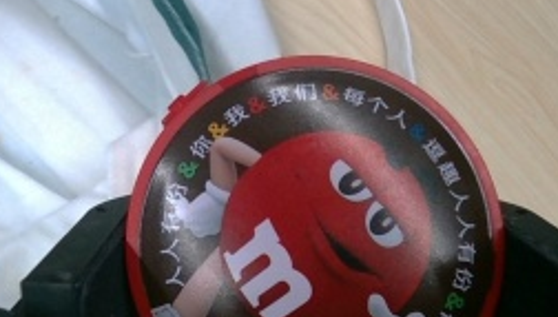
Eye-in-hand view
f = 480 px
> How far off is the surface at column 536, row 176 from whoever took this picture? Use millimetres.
322 mm
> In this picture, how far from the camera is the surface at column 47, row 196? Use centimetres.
25.3 cm
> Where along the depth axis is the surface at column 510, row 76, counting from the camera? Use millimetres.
341 mm
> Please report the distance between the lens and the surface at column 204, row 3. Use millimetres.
283 mm
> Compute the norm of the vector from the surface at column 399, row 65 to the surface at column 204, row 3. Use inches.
5.0 in
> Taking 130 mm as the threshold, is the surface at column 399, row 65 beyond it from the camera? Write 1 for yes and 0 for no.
1
